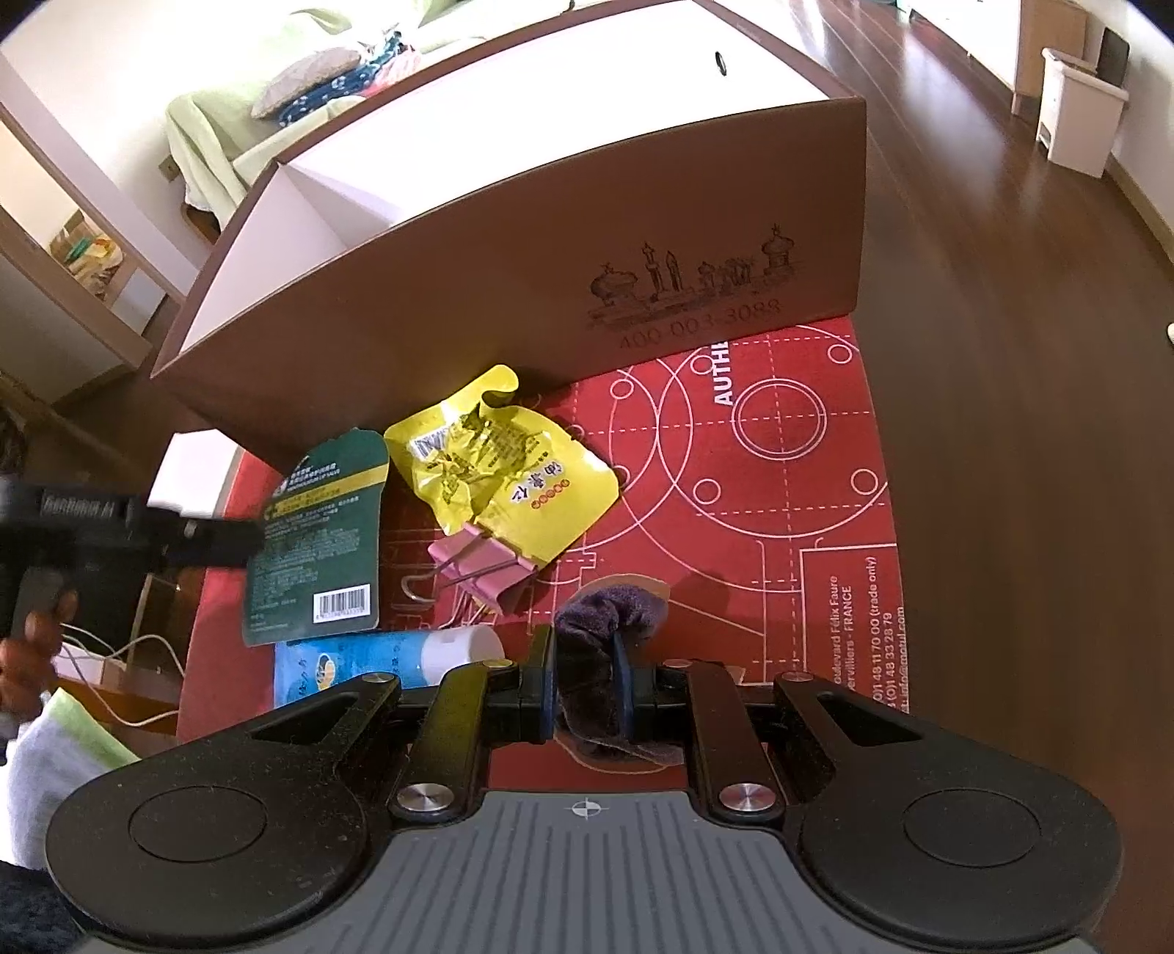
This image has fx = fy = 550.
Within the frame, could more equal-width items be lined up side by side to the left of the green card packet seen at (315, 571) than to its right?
no
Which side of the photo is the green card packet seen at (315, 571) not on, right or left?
right
